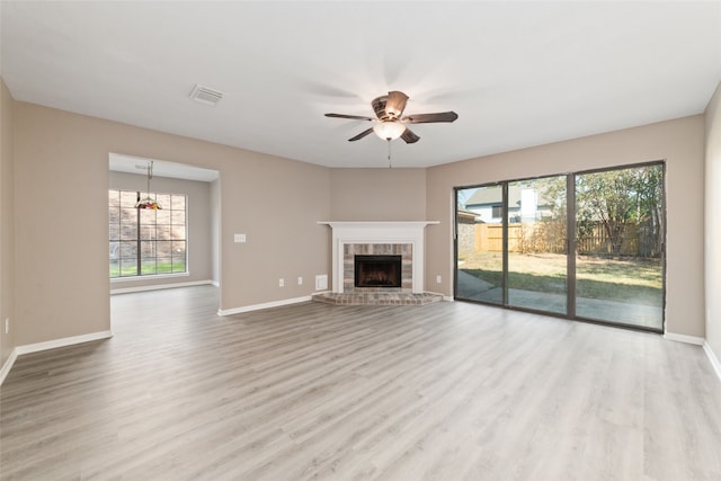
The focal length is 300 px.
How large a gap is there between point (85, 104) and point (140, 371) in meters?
2.75

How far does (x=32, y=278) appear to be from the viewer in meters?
3.13

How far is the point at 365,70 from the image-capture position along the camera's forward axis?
8.02 feet

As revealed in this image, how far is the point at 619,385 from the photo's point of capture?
8.00ft

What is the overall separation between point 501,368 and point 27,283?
4.77 meters

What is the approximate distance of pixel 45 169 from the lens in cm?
320

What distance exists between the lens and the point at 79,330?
3.41 metres

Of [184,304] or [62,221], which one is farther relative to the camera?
[184,304]

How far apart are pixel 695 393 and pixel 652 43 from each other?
263cm

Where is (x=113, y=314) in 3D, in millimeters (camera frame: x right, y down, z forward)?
(-3777, 1136, 4621)

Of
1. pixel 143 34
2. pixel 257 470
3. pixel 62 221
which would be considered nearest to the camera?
pixel 257 470

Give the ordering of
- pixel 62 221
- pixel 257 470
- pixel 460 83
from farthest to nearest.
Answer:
pixel 62 221 → pixel 460 83 → pixel 257 470

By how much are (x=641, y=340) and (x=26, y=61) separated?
649cm

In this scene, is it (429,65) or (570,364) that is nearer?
(429,65)

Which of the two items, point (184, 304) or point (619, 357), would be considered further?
point (184, 304)

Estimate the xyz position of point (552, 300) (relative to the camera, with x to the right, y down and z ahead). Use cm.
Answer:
(291, 91, 459)

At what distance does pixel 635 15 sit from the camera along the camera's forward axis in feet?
6.14

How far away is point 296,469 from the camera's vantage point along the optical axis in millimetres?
1565

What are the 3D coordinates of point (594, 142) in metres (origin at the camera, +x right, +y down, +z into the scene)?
(3.13, -1.31, 4.05)

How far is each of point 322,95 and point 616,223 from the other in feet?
13.6

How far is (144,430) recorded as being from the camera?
6.11 feet

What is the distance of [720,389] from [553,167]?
9.90ft

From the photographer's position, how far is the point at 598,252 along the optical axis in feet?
13.7
